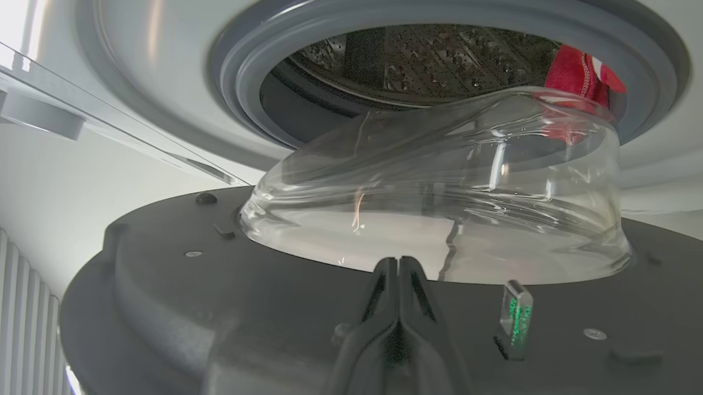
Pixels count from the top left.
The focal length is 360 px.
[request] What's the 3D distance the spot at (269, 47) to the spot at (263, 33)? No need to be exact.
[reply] From the spot at (269, 47) to the spot at (263, 33) it is 0.01 metres.
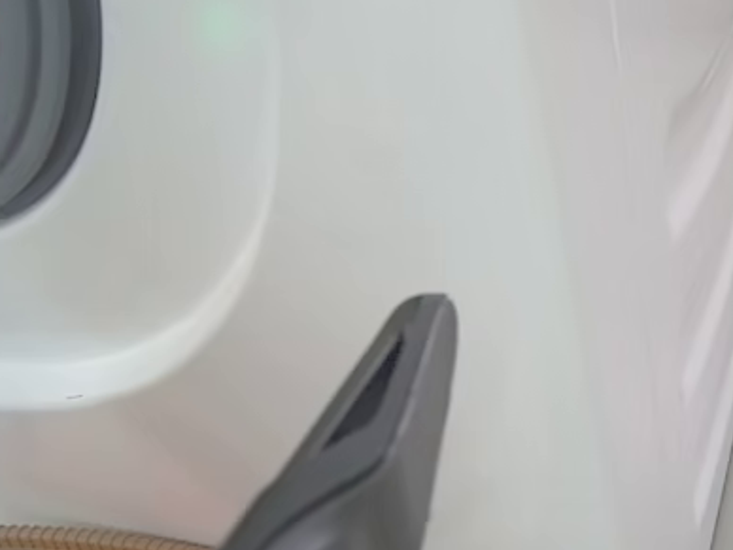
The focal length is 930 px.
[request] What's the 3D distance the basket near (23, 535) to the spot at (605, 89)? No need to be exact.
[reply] From the basket near (23, 535) to the spot at (605, 89) it is 0.37 metres.
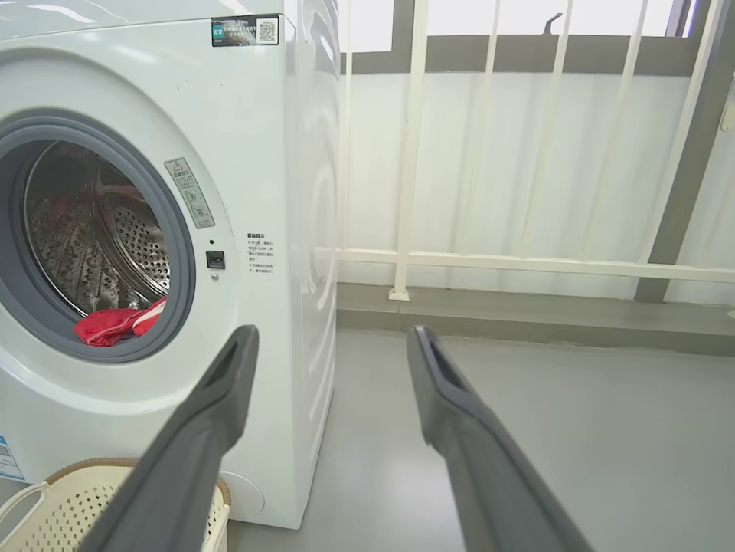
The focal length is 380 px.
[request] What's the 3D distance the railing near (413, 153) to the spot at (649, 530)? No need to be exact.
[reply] From the railing near (413, 153) to the spot at (649, 530) it is 0.96 metres.
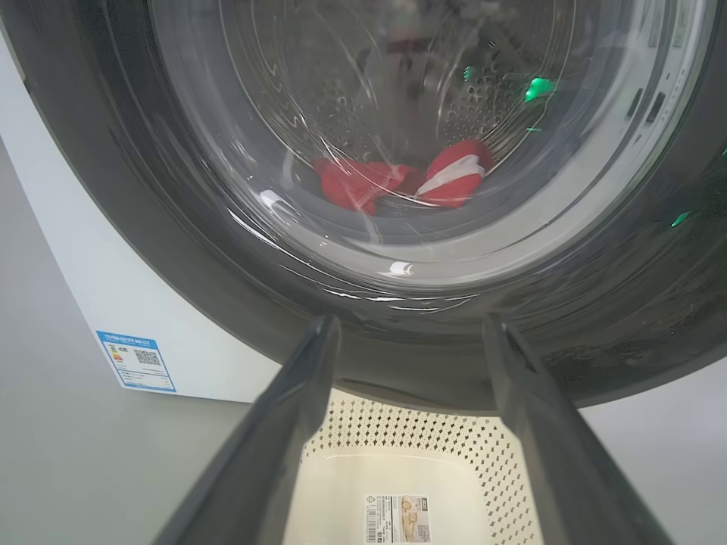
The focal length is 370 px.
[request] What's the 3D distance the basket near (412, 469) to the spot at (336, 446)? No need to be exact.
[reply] From the basket near (412, 469) to the spot at (336, 446) it is 0.11 metres.
